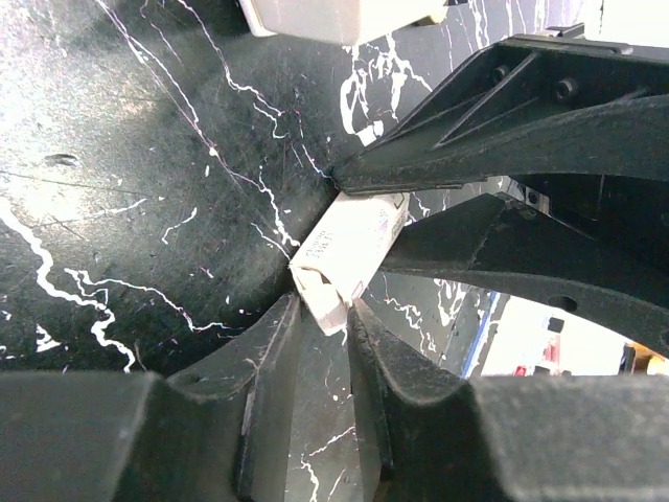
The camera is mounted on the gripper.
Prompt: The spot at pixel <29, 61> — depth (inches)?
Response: About 3 inches from the camera.

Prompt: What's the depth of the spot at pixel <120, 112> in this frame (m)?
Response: 0.09 meters or so.

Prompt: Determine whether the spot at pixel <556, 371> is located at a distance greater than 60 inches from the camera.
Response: no

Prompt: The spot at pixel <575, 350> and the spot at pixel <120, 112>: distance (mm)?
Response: Around 1041 millimeters, point to point.

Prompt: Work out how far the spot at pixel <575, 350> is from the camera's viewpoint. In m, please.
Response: About 0.90 meters.

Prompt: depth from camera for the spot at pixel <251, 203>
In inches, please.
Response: 5 inches from the camera.

